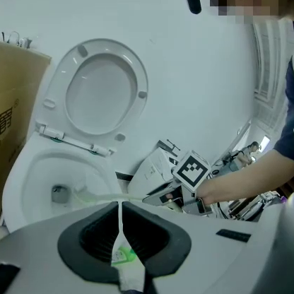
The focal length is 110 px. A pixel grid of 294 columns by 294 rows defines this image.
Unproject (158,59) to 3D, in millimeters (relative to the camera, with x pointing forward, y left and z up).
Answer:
(575, -100, 537)

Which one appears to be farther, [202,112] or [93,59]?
[202,112]

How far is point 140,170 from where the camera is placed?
96.8 cm

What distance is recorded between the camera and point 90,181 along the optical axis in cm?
40.5

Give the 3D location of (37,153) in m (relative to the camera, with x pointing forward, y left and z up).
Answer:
(0.215, 0.326, -0.016)

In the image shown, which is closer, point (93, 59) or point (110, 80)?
point (93, 59)

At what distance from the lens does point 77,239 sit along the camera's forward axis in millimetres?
36

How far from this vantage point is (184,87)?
79.0cm

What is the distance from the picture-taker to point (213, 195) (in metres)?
0.245

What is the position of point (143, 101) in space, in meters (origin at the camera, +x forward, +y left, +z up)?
(0.434, 0.011, 0.191)

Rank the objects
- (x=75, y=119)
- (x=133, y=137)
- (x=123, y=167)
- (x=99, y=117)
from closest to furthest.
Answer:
(x=75, y=119) < (x=99, y=117) < (x=133, y=137) < (x=123, y=167)

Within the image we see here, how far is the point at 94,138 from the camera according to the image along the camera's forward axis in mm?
390

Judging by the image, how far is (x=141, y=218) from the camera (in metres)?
0.073

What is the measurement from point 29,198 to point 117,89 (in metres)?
0.471

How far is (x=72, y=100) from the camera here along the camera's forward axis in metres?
0.285

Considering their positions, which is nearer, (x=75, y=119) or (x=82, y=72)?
(x=82, y=72)

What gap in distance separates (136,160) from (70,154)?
0.683 metres

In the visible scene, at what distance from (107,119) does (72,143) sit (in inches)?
6.58

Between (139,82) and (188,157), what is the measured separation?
1.074ft

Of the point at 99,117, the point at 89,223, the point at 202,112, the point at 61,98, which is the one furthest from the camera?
the point at 202,112

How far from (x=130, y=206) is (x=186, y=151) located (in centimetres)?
131.6

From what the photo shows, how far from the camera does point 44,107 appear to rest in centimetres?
22.5

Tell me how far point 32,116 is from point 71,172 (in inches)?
16.42
